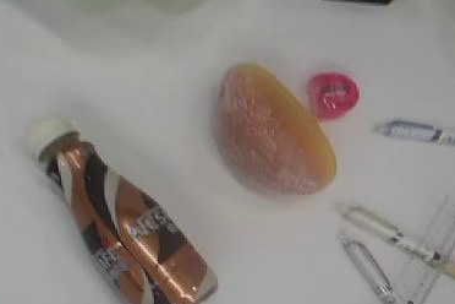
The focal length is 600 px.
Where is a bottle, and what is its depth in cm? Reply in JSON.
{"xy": [127, 237], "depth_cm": 38.0}
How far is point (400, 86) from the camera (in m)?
0.542
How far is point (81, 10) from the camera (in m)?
0.469
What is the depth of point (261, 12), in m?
0.518
